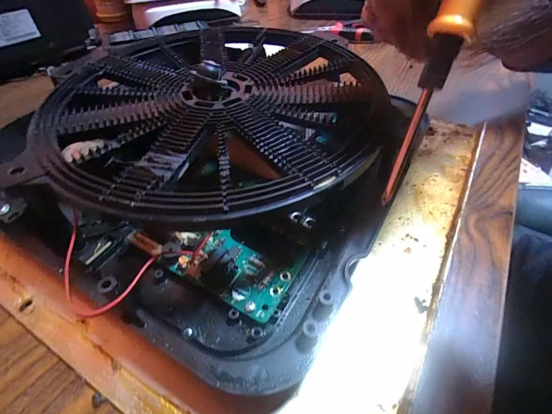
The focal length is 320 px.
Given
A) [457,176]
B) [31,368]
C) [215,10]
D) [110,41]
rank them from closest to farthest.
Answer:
[31,368] < [457,176] < [110,41] < [215,10]

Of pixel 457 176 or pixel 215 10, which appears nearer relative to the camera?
pixel 457 176

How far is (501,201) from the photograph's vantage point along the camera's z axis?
9.65 inches

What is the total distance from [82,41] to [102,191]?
0.402 meters

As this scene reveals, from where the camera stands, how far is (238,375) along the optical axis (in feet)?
0.459

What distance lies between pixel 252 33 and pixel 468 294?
276mm

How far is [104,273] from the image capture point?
0.642ft

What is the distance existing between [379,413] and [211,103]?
20.0cm

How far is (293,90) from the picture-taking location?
0.221 m

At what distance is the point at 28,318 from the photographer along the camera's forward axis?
183 millimetres

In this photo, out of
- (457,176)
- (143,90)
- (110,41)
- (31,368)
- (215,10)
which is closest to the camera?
(31,368)

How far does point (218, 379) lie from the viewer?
0.138 meters

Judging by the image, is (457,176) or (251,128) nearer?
(251,128)

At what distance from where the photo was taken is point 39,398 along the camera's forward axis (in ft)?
0.519

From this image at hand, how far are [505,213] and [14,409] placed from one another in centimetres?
32.4

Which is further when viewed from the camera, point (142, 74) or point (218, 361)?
point (142, 74)

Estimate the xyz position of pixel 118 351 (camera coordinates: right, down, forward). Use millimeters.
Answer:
(-85, 77, 170)

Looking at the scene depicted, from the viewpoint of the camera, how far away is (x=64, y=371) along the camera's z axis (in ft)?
0.545

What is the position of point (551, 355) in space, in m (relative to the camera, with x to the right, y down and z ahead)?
(0.277, 0.149, 0.319)

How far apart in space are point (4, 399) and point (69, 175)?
0.116m

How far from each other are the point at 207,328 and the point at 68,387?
73 mm

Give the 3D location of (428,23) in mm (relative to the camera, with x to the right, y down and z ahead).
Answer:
(71, -85, 145)

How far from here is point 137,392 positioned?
0.157m
